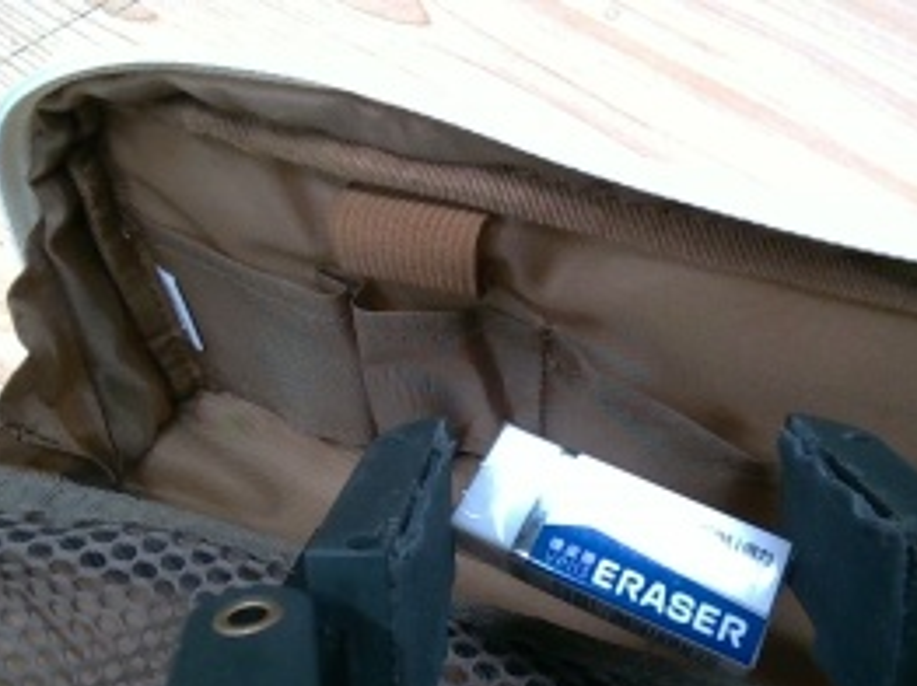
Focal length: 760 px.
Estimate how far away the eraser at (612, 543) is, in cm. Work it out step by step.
Actual span ≈ 3.6 cm
Edge pixels: (472, 484), (769, 610)
Span in pixels = sqrt((769 - 472)^2 + (610 - 484)^2) = 323 px
Distance from the camera = focal length * actual span / span in pixels = 760 * 3.6 / 323 = 8.5 cm
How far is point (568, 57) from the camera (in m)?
0.270
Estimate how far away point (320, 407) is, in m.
0.172
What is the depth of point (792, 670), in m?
0.159
